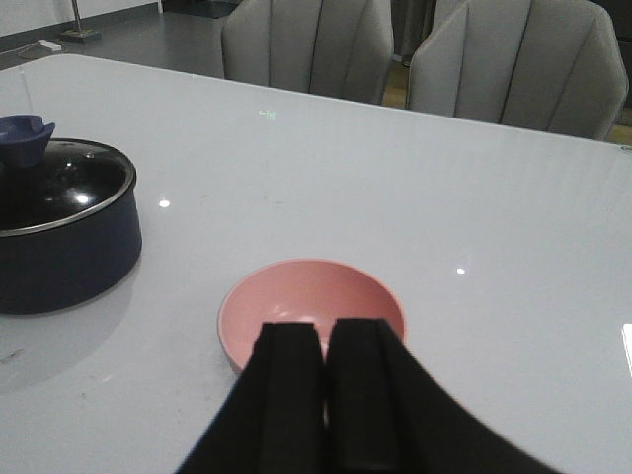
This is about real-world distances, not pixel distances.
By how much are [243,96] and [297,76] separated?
0.500m

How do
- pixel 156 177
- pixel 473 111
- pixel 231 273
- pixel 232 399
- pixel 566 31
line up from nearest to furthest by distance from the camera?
pixel 232 399 → pixel 231 273 → pixel 156 177 → pixel 566 31 → pixel 473 111

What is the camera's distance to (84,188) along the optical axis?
0.436m

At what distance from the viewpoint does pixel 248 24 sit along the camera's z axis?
4.208 feet

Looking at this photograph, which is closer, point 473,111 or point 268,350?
point 268,350

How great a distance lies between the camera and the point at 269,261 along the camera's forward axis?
497 millimetres

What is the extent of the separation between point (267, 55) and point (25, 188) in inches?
40.78

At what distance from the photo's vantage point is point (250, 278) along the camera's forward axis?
38.5cm

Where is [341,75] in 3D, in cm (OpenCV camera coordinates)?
(7.5, -40.3, 131.0)

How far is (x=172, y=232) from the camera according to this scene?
1.739 ft

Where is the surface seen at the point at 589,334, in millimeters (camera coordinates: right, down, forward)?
(243, 96, 432)

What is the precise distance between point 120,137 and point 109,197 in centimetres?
34.1

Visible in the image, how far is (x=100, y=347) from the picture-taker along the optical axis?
0.395m

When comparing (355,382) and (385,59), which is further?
(385,59)

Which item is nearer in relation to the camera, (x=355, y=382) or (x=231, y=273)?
(x=355, y=382)

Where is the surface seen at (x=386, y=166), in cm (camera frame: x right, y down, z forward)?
(10.4, -8.4, 68.9)

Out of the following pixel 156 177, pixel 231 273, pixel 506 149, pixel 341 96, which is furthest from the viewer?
pixel 341 96

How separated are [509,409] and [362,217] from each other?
0.889ft

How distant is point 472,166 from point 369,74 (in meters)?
0.604

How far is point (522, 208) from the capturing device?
23.85 inches

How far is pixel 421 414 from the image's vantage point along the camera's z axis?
3.06 inches

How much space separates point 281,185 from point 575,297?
13.93 inches

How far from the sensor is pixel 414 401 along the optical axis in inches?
3.20
